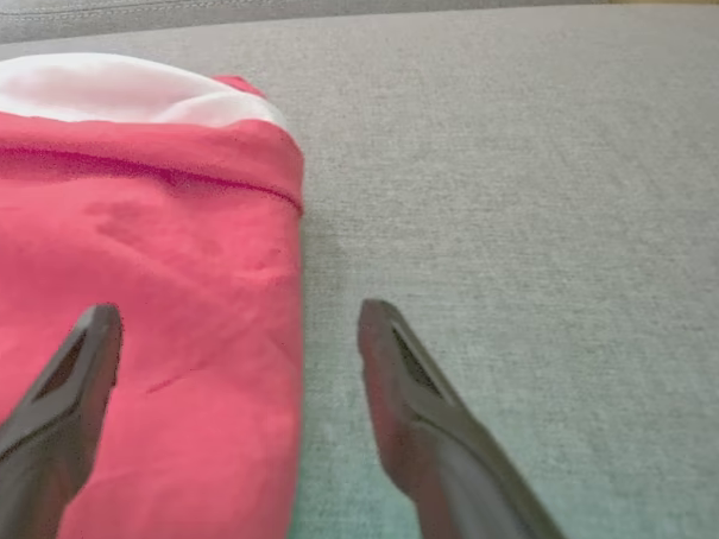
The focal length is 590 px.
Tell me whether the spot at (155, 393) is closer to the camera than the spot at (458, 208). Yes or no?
Yes.
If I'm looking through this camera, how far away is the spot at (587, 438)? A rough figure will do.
0.15 m.
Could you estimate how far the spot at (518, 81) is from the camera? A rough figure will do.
0.27 m.
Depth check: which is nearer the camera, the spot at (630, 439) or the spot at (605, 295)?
The spot at (630, 439).
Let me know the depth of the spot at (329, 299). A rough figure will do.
0.17 m.
